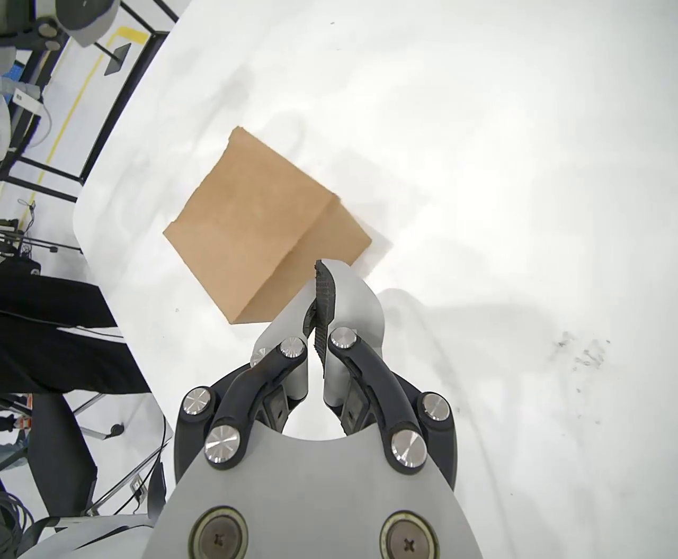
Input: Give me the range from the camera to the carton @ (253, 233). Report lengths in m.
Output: 0.132
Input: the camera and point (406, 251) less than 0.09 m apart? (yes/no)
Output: No.
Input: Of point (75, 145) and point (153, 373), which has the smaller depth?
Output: point (153, 373)
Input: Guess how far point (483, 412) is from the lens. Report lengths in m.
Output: 0.143
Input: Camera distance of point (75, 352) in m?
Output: 0.650
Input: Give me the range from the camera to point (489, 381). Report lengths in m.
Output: 0.144
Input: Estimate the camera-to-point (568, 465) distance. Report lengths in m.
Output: 0.121
